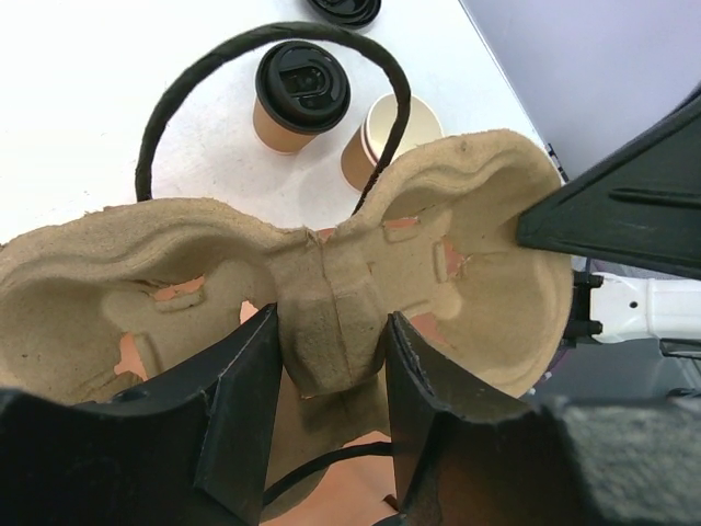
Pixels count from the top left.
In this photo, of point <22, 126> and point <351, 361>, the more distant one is point <22, 126>.
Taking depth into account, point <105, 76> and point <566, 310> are 18 in apart.
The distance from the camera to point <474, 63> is 24 in.
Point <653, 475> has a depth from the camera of 1 in.
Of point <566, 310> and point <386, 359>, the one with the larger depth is point <566, 310>.
